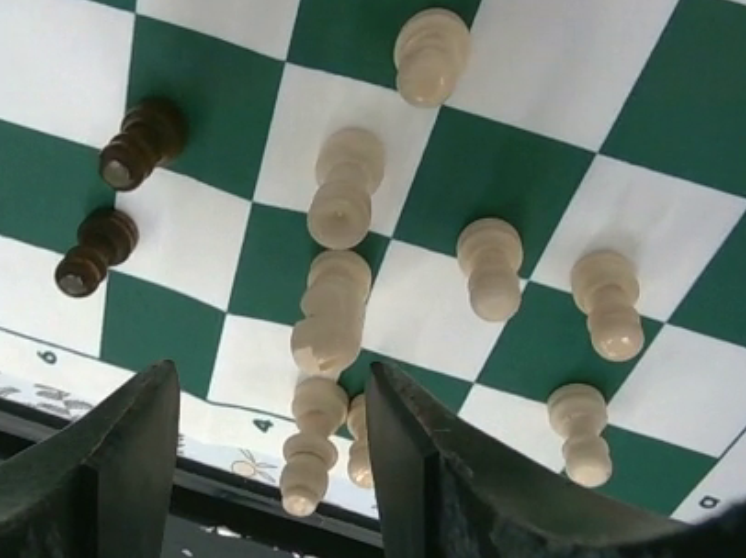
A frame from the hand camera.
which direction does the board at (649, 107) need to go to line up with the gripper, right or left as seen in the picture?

Left

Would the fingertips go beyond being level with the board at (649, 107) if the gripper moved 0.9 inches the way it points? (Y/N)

N

